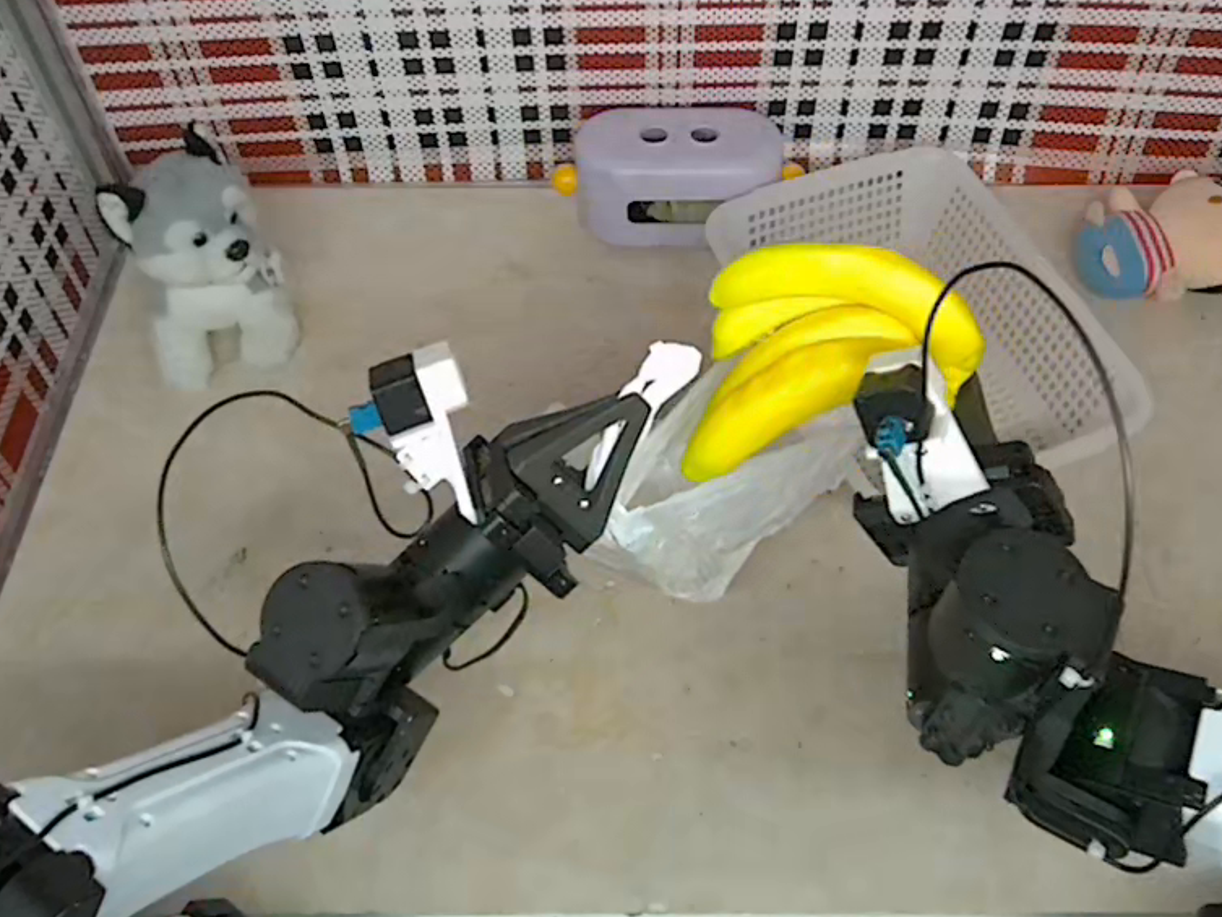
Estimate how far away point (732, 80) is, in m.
1.208
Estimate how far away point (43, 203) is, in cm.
113.2
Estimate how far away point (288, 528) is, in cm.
98.7
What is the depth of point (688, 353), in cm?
64.5
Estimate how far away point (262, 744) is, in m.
0.577
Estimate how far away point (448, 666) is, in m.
0.695
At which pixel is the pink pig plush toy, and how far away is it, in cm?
(1200, 236), 110.5 cm
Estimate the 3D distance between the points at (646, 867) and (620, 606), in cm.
19.5
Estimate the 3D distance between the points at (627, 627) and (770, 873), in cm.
20.6
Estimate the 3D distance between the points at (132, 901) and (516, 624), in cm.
24.8
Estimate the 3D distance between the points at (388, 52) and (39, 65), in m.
0.315
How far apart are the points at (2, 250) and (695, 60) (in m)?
0.662
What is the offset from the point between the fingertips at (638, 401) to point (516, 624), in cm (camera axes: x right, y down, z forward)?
-7.0, 13.0, 3.0
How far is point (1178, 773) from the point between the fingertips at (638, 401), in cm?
31.1
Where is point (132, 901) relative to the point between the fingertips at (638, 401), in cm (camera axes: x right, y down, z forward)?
-20.7, 19.1, -16.7
